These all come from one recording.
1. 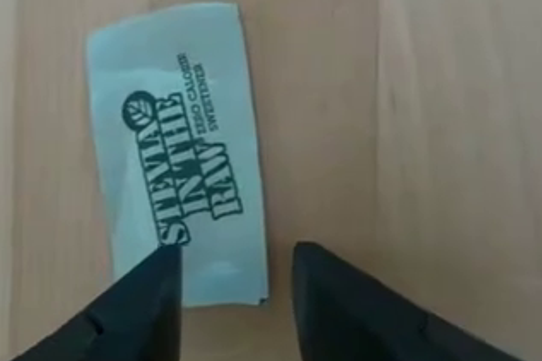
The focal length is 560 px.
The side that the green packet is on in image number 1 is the left.
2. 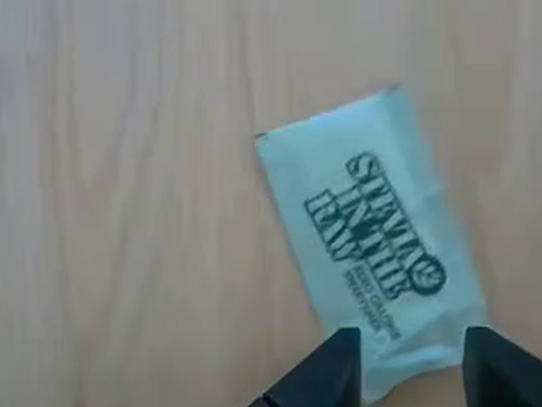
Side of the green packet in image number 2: right.
